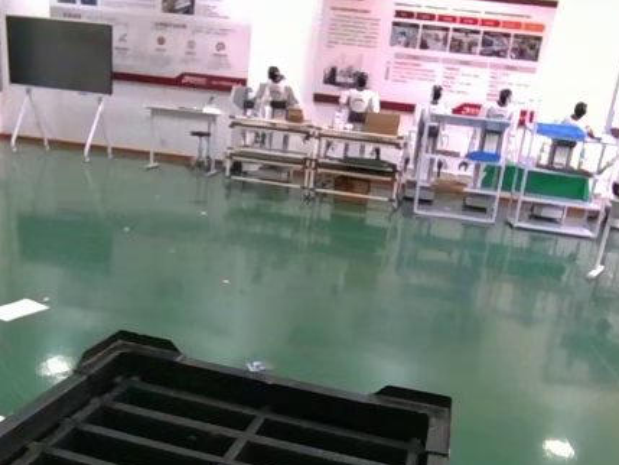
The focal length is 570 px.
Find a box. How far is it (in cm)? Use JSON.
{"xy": [384, 124], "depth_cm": 634.4}
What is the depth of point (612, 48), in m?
6.20
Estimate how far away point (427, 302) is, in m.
3.68
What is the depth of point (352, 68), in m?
6.83
